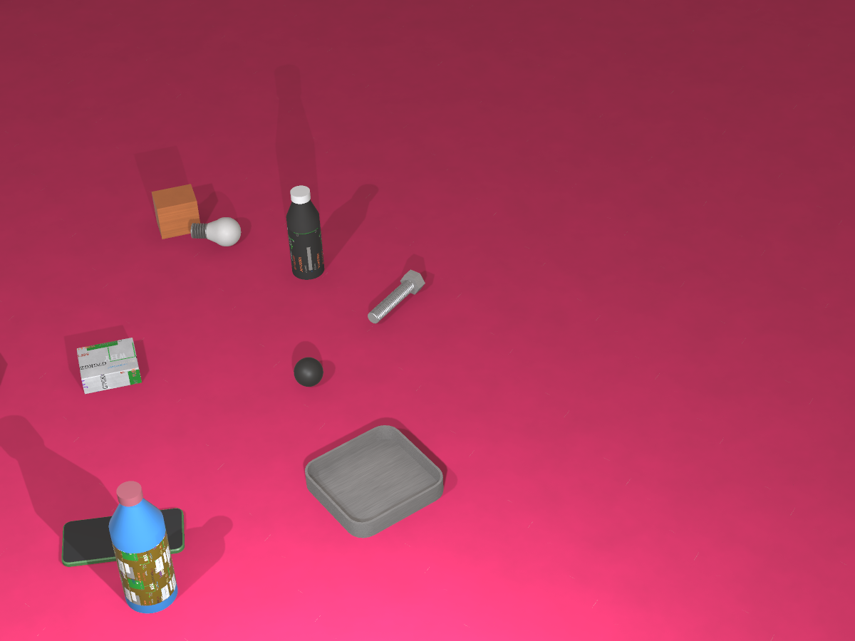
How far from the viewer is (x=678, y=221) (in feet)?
8.59

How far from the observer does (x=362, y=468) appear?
86.94 inches

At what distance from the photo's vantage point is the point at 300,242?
2.49 meters

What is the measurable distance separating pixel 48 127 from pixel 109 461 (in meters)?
0.89

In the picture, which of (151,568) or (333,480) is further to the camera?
(333,480)

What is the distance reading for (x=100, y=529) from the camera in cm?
213.1

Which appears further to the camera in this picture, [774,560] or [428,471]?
[428,471]

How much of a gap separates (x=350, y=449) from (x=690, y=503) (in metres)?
0.47

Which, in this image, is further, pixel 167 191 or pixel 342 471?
pixel 167 191

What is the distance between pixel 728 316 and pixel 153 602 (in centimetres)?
96.5

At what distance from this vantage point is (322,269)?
2542 millimetres

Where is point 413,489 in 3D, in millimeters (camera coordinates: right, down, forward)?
(-19, 228, 2174)

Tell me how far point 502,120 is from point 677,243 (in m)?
0.46

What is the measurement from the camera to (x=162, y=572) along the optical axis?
6.555ft

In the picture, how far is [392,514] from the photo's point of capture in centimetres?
211.9

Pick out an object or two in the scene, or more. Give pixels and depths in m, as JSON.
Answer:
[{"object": "ball", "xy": [308, 372], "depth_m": 2.315}, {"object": "tray", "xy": [374, 481], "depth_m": 2.189}]

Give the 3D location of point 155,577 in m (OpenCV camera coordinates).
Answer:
(-0.335, 0.317, 1.993)

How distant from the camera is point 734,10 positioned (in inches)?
123.44
